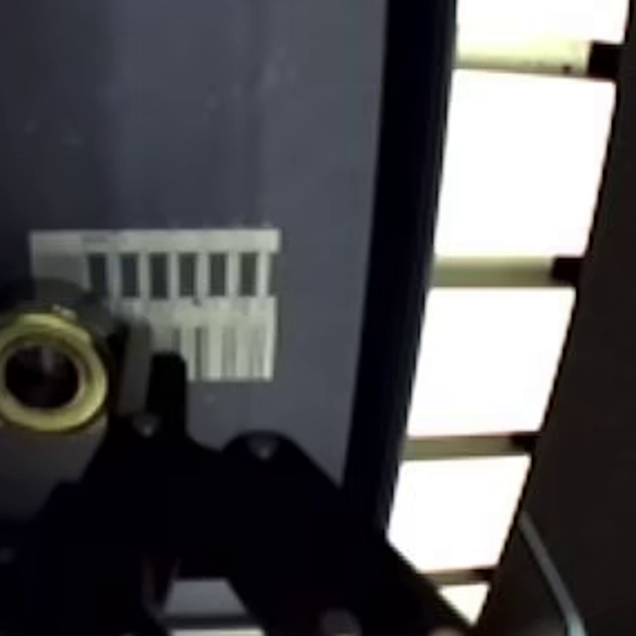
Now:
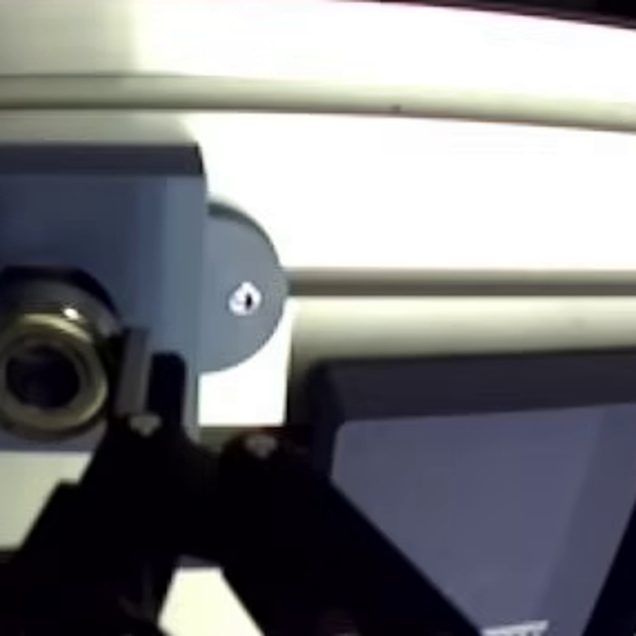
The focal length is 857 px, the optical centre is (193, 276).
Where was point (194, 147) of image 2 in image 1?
out of view
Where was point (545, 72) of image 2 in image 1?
out of view
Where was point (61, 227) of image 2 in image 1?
out of view
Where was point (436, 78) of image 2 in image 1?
out of view
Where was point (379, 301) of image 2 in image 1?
out of view
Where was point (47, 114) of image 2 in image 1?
out of view
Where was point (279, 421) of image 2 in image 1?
out of view
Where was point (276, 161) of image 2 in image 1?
out of view
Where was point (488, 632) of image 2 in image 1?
[154, 243]
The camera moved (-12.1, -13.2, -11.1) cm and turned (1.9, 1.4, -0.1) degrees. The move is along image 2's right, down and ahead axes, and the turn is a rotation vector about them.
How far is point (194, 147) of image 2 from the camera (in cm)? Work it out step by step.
In image 1: out of view, so can't triangulate
Depth by eye ≈ 20.3 cm
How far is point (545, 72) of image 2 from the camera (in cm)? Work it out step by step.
In image 1: out of view, so can't triangulate
Depth by eye ≈ 20.3 cm
